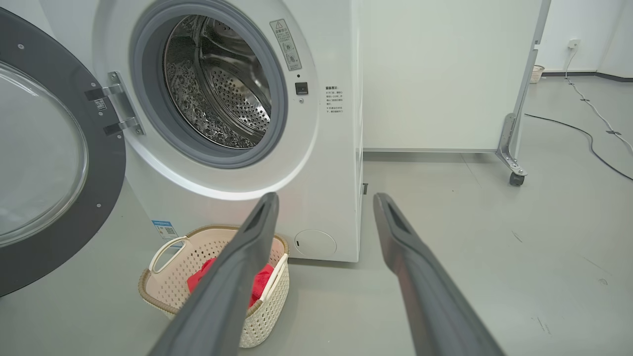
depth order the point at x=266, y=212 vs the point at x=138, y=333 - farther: point at x=138, y=333
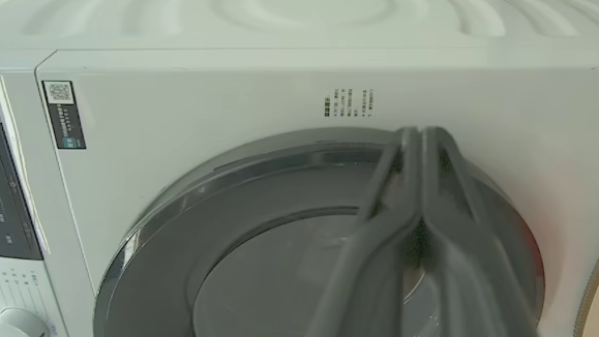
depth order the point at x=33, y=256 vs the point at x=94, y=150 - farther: point at x=33, y=256
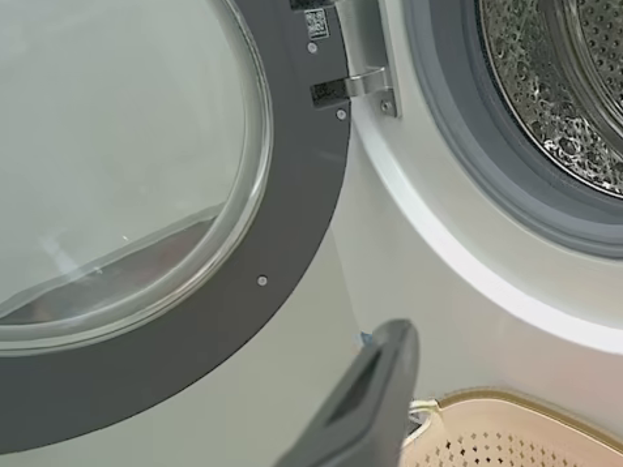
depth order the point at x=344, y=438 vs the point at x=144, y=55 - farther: point at x=144, y=55
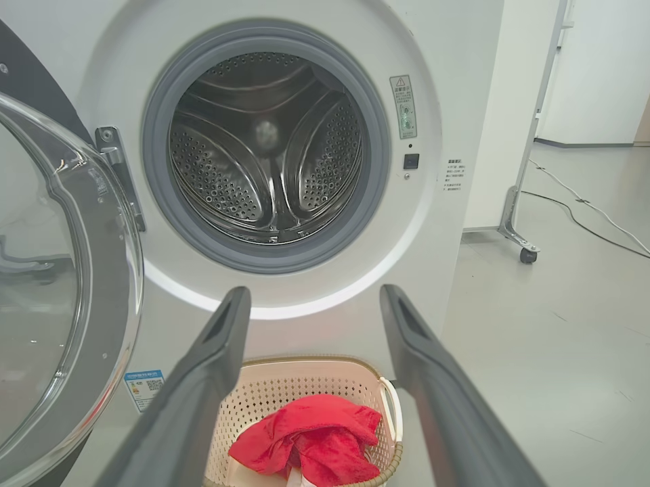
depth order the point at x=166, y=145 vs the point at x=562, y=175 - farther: point at x=562, y=175
